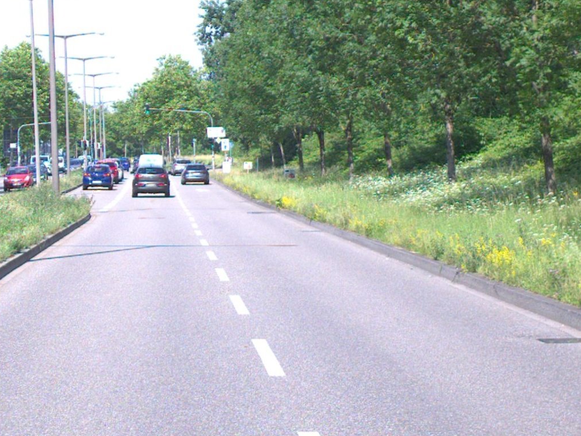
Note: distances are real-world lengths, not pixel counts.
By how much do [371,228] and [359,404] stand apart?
94.5ft

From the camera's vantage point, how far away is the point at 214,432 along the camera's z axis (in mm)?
11115

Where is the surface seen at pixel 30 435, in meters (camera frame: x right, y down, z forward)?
(-1.47, 1.22, 11.04)

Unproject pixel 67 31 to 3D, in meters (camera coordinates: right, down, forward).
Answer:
(-7.17, -5.96, 62.71)

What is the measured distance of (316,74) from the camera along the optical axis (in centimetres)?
6945

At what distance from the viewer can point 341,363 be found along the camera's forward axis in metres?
15.0

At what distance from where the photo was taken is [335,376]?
555 inches

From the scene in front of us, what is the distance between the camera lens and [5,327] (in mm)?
18018

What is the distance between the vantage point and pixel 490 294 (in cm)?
2314

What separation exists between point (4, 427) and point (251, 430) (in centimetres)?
144

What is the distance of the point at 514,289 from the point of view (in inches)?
897

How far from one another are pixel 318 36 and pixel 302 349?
5454 cm

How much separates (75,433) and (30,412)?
0.99 meters

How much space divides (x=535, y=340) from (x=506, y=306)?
359 centimetres

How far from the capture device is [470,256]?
89.8 feet

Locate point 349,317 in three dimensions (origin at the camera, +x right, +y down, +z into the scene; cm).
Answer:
(59, 98, 1957)

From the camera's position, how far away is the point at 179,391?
13.2 metres

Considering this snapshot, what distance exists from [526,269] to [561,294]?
2.34 meters
